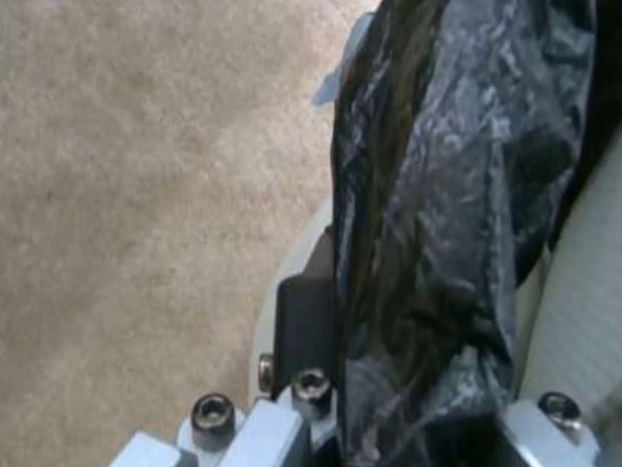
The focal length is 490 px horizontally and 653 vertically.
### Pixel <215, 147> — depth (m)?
0.51 metres

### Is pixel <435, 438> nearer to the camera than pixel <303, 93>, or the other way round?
pixel <435, 438>

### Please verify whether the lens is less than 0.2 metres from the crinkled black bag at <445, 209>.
yes

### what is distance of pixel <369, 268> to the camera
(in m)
0.09 metres

